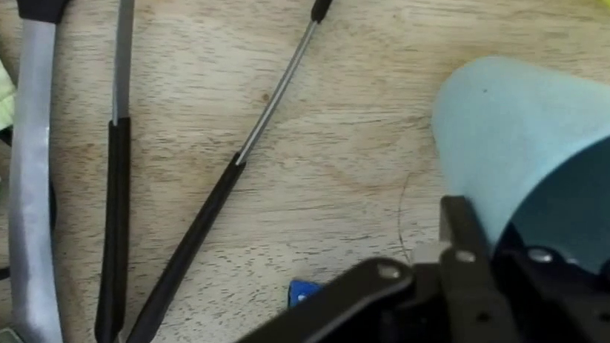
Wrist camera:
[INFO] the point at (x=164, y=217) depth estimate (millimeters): 291
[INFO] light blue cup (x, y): (x=547, y=117)
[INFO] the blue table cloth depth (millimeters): blue table cloth not found
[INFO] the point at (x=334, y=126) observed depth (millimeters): 273
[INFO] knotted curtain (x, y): no knotted curtain in this image
